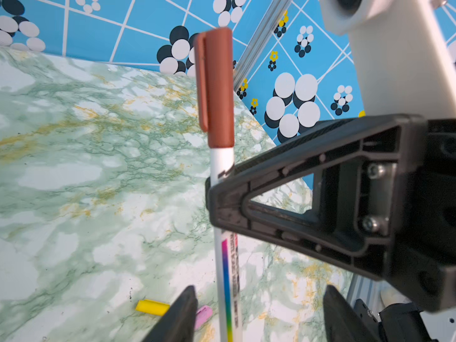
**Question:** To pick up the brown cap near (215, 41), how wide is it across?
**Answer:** 13 mm.

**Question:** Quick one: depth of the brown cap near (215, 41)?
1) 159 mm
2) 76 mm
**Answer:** 2)

